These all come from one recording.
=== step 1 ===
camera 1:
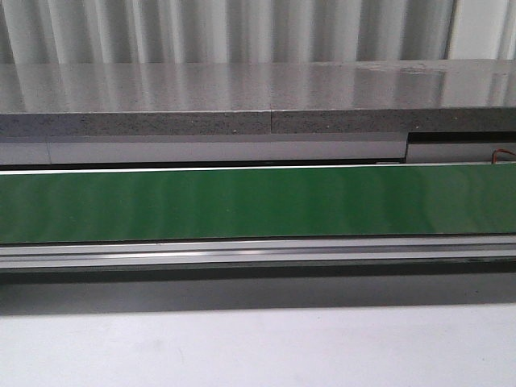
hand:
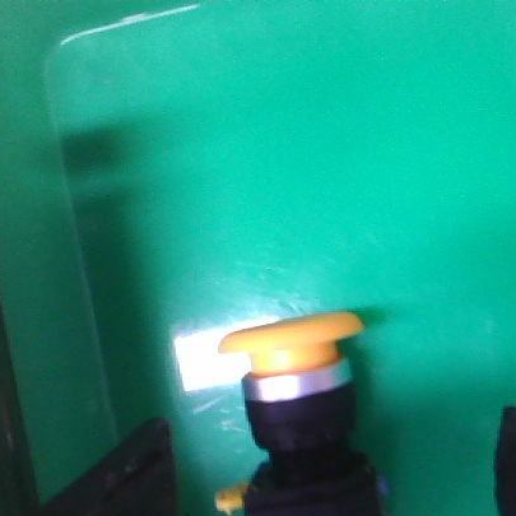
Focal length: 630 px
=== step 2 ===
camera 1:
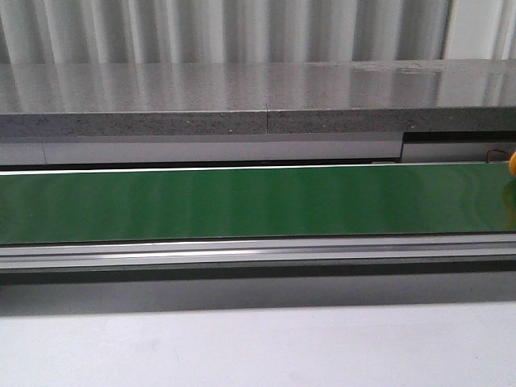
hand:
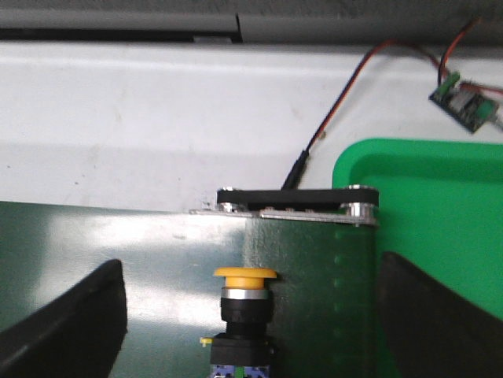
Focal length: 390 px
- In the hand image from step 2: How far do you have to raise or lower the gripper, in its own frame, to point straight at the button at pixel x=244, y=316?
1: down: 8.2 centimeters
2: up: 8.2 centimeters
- 1
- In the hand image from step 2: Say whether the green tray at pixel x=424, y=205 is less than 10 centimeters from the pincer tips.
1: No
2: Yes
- 1
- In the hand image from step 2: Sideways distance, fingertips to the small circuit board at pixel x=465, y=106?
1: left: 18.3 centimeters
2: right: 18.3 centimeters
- 2
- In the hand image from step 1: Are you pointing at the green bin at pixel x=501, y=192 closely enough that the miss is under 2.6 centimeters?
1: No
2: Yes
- 1
